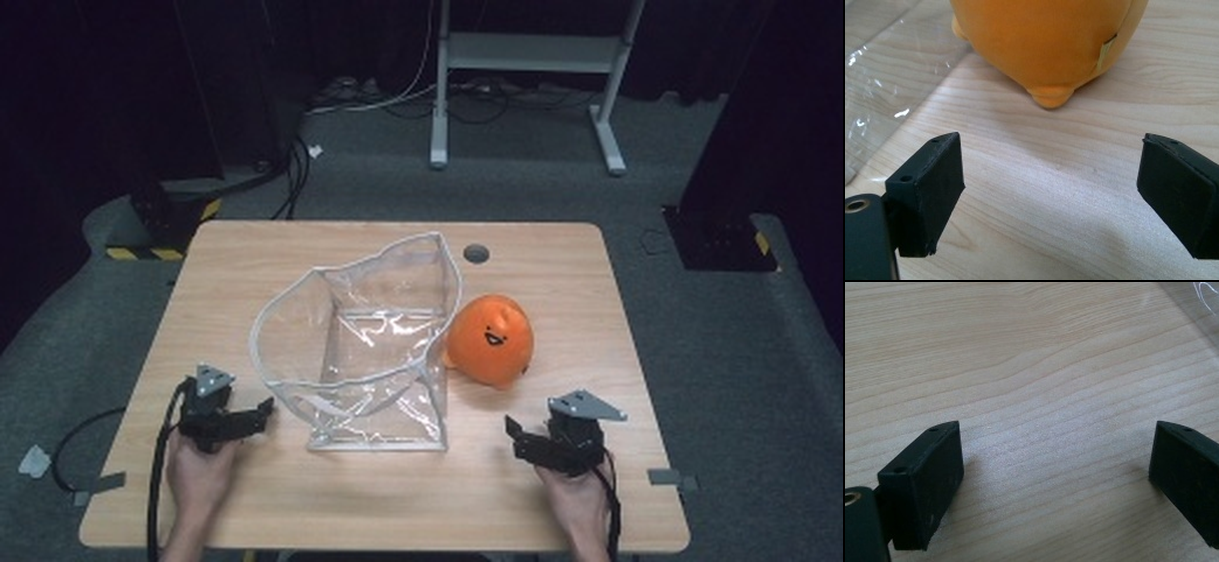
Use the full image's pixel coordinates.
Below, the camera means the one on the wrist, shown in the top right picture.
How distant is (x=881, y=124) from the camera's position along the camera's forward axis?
175 mm

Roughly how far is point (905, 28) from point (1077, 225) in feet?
0.79

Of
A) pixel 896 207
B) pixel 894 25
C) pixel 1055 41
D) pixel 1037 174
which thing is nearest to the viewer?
pixel 896 207

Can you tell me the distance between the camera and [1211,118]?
0.15 metres

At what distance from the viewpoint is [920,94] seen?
189mm

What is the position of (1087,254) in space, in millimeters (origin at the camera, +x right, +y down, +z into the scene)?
(26, 53, 118)

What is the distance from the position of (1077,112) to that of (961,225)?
0.319 ft

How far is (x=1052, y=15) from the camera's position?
0.372 feet

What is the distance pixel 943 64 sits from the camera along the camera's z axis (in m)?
0.21

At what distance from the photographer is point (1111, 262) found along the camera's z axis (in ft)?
0.38

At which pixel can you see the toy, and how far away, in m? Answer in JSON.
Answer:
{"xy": [1045, 40], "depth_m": 0.123}

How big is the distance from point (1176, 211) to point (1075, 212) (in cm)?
5.7

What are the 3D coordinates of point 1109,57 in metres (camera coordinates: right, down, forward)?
(0.043, -0.046, 0.142)

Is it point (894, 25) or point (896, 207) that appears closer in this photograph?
point (896, 207)

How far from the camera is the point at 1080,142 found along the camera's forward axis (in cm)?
15.3

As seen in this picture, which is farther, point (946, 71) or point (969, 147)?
point (946, 71)

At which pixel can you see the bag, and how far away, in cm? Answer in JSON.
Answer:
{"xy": [852, 92], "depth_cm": 19.7}

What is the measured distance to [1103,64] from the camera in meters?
0.14

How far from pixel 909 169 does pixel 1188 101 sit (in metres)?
0.17
